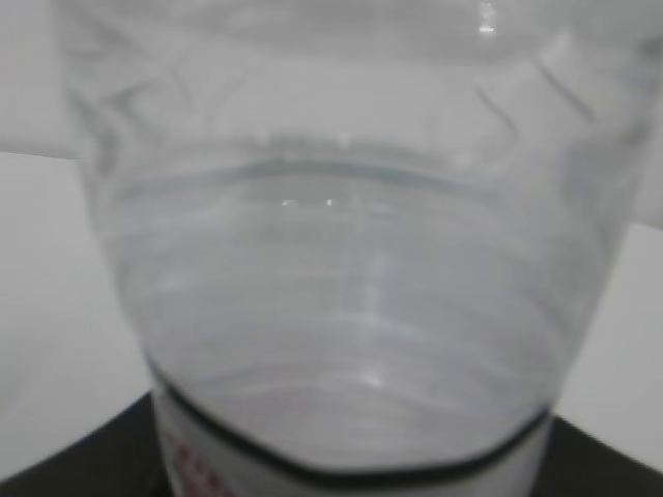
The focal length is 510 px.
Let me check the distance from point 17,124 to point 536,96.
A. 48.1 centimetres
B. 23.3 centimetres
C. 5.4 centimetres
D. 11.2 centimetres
A. 48.1 centimetres
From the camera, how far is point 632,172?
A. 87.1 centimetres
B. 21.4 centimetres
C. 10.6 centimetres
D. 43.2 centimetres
D. 43.2 centimetres
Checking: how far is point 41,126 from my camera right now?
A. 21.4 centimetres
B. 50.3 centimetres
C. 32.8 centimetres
B. 50.3 centimetres
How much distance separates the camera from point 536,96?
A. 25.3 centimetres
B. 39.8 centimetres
B. 39.8 centimetres
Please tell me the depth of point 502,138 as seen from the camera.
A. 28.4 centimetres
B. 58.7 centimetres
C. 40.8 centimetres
C. 40.8 centimetres
